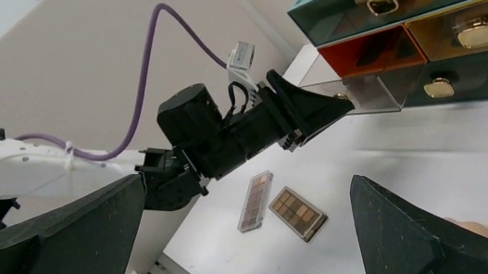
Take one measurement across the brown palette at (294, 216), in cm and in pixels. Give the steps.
Physical span ≈ 5.1 cm
Edge pixels: (287, 226), (307, 201)
Apparent span = √((307 − 287)² + (226 − 201)²) = 32 px
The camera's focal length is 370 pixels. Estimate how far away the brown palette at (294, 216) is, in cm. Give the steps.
Depth = focal length × physical span / apparent span = 370 × 5.1 / 32 = 59.0 cm
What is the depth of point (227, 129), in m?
0.44
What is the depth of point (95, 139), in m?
0.83
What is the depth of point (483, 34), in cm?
39.2
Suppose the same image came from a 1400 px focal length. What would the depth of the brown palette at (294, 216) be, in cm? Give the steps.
Depth = focal length × physical span / apparent span = 1400 × 5.1 / 32 = 223.1 cm
